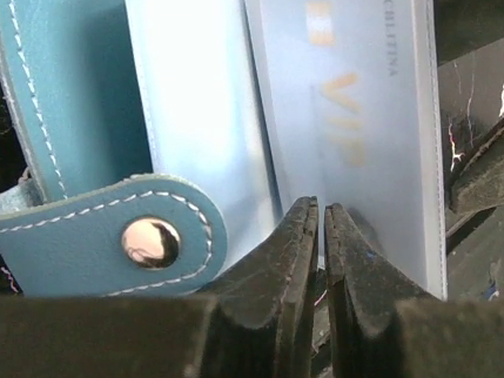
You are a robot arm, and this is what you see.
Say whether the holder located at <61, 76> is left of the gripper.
yes

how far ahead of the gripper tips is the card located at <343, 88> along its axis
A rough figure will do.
about 15 mm

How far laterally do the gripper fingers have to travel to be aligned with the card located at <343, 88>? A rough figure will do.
7 mm right

